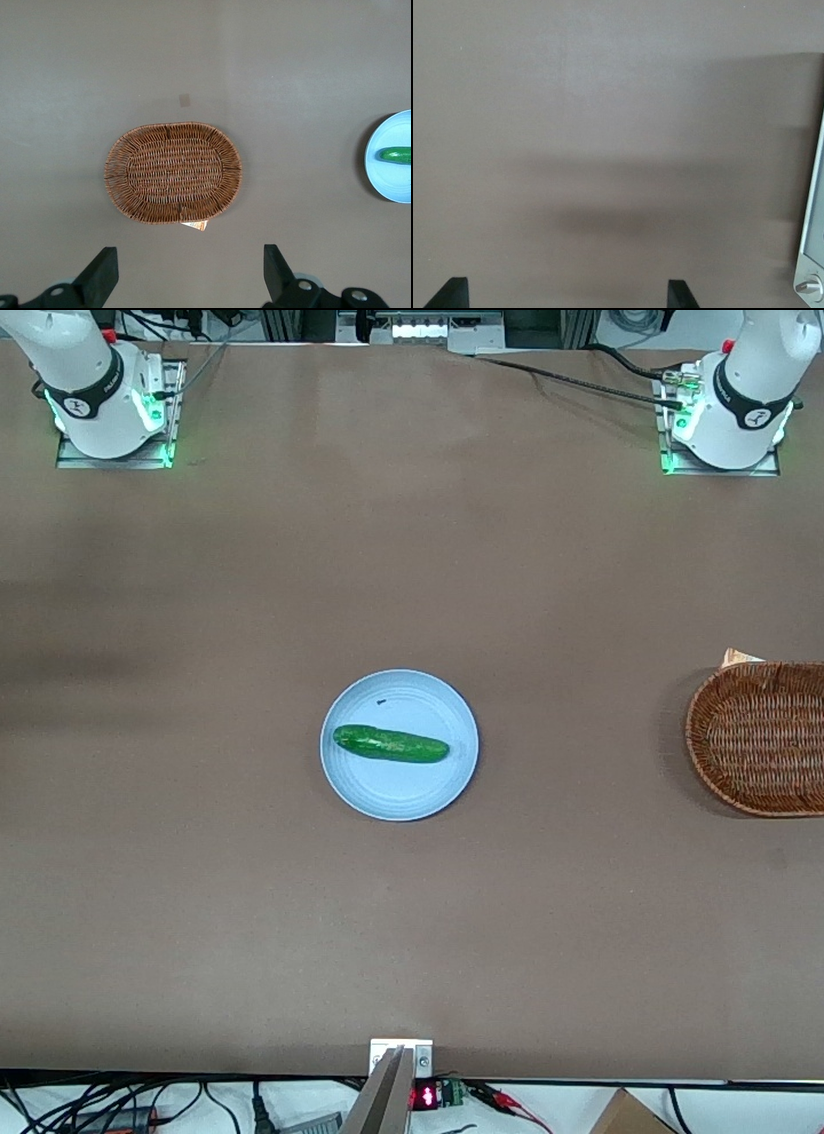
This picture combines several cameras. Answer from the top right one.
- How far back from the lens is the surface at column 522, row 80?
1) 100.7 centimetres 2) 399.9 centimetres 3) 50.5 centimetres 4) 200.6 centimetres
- 3
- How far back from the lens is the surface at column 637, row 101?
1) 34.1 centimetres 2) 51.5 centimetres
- 2
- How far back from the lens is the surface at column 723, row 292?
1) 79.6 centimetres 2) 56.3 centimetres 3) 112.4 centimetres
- 2
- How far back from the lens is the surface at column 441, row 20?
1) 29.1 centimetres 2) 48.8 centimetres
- 2
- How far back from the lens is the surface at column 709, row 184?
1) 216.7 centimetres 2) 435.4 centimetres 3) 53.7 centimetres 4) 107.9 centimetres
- 3
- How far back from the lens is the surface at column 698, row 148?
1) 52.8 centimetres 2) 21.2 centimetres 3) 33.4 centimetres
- 1
